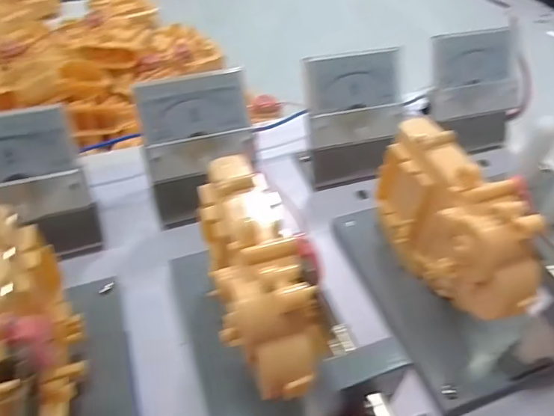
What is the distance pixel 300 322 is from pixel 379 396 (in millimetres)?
36

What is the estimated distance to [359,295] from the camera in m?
0.245

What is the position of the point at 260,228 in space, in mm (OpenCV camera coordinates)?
(-6, 8, 175)

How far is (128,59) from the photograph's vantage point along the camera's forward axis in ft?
1.479

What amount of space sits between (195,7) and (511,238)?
0.581m

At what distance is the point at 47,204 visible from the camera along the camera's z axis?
0.235 metres

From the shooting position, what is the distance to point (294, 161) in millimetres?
321

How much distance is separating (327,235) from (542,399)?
0.132 meters

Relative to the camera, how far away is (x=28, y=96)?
365mm

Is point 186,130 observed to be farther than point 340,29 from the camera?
No

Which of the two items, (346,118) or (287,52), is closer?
(346,118)

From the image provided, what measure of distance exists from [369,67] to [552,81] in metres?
0.373

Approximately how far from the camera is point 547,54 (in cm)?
58.0

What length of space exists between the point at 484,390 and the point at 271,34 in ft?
1.706

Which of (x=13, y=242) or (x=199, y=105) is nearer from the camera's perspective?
(x=13, y=242)

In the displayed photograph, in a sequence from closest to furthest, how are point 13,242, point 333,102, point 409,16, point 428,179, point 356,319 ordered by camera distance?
point 13,242 → point 428,179 → point 356,319 → point 333,102 → point 409,16

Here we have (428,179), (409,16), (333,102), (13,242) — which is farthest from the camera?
(409,16)

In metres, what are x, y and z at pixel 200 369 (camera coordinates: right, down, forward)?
(-0.034, 0.073, 0.203)

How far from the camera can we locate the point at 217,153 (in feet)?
0.856

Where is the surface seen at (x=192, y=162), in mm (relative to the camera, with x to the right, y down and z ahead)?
(-48, -26, 257)

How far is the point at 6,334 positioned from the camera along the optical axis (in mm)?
138

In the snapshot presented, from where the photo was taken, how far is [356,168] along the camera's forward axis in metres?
0.299

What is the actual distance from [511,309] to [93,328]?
18.6 centimetres
